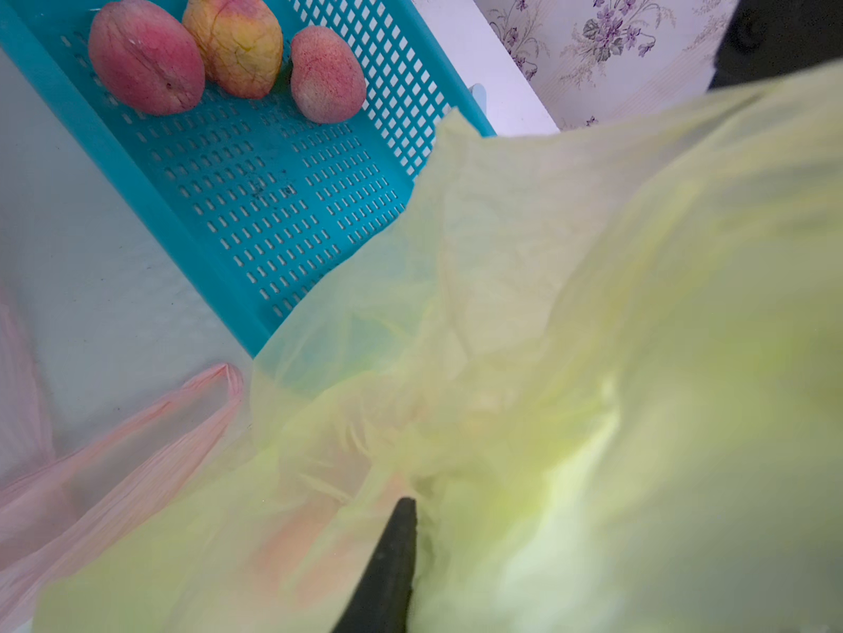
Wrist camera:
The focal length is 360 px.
Confirm or deny: the pink peach at <327, 77> is wider than 1.8 inches. Return JSON. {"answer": true}
Tell me the distance between the camera and the pink peach at <327, 77>. Answer in inches. Return JSON. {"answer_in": 11.7}
